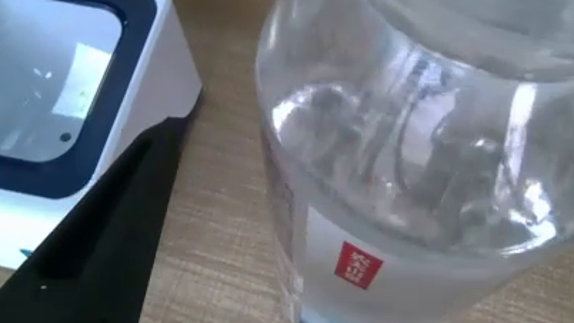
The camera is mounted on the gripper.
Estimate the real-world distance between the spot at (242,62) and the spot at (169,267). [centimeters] 11.5 cm
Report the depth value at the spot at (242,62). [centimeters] 25.1 cm
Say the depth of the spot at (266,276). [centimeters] 19.4 cm
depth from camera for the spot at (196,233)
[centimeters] 20.2 cm
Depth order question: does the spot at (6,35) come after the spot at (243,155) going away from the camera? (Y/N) N
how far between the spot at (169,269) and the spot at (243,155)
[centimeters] 6.2 cm
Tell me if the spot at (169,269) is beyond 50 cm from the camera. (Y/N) N
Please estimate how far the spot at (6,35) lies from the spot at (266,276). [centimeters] 13.1 cm
